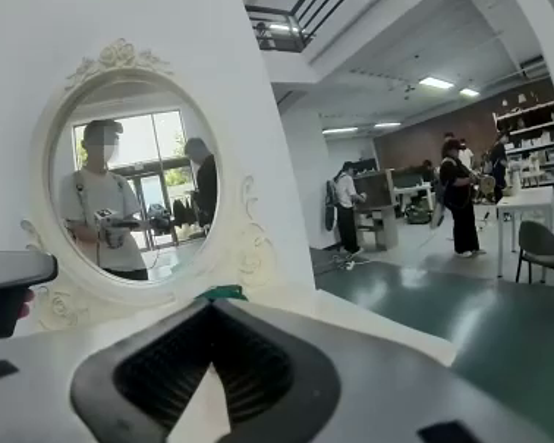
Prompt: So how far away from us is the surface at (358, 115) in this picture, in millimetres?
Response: roughly 4557 millimetres

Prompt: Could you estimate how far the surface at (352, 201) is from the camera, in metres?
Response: roughly 3.802 metres

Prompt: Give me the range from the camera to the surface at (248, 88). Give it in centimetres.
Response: roughly 59.2 centimetres

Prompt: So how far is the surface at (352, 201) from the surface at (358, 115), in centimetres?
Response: roughly 214.4 centimetres

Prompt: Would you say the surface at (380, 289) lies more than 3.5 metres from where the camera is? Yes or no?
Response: no

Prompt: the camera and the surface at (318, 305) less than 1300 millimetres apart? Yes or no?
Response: yes

